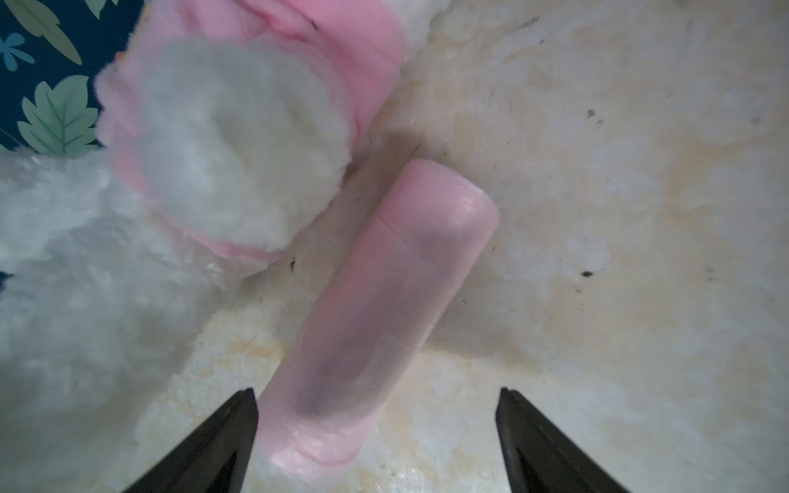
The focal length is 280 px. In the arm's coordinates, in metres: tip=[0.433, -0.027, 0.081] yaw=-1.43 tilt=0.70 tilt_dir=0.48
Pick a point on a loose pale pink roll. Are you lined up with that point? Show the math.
Loose pale pink roll: pixel (375, 307)
Spot straight below the gripper: (399, 381)
Gap right in the picture ≈ -0.008 m
Gap up in the picture ≈ 0.030 m
Picture right, in the arm's axes = (cos(yaw), sin(yaw)) = (cos(-1.43), sin(-1.43)) = (0.140, -0.990)
Picture up, in the arm's axes = (-sin(yaw), cos(yaw)) = (0.990, 0.140)
Move = gap right × picture right + gap up × picture up = -0.008 × (0.140, -0.990) + 0.030 × (0.990, 0.140) = (0.029, 0.012) m
Goal = tip + move = (0.433, -0.027) + (0.029, 0.012) = (0.462, -0.015) m
Length of the move = √(0.029² + 0.012²) = 0.031 m
Lined up (within 0.02 m)? 0.031 ≥ 0.02, so no
